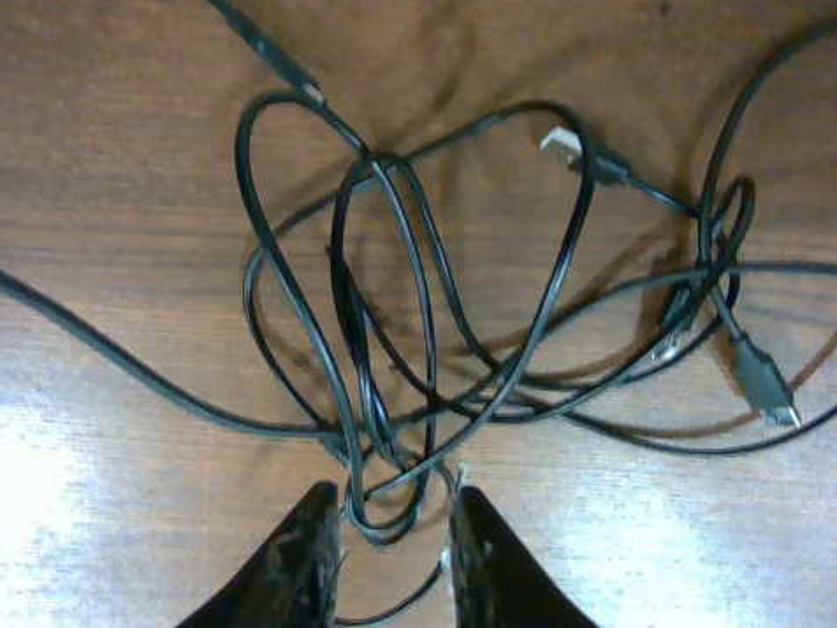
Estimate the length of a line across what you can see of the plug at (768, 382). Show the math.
Real size ≈ 1.6 cm
Opposite edges: (746, 396), (782, 374)
Size in pixels = √((782 - 746)² + (396 - 374)²) = 42 px
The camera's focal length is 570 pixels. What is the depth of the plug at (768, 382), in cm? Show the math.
Depth = focal length × real size / size in pixels = 570 × 1.6 / 42 = 21.7 cm
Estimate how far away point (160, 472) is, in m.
0.228
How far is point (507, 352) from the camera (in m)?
0.220
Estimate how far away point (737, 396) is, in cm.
23.0
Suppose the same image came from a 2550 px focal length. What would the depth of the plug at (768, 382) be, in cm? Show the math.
Depth = focal length × real size / size in pixels = 2550 × 1.6 / 42 = 97.1 cm
